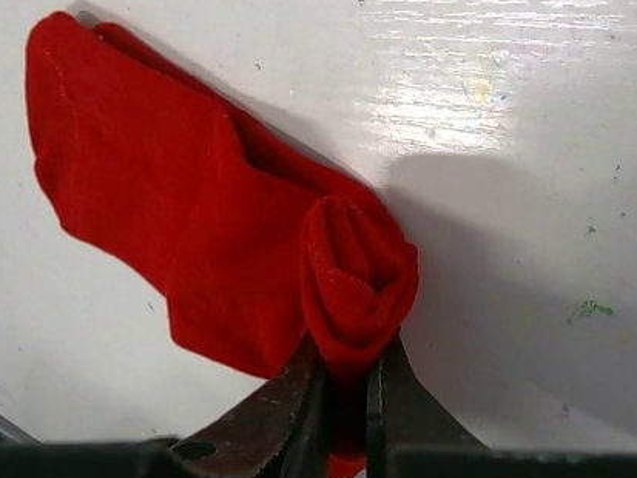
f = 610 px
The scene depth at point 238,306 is 18.4cm.
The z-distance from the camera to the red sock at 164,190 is 19.1cm.
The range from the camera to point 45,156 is 22.0cm.
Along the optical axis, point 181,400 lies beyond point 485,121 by 13.9cm.
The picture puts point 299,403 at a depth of 9.4cm.
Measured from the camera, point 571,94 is 10.7cm away.
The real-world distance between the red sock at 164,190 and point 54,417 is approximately 24.5cm.
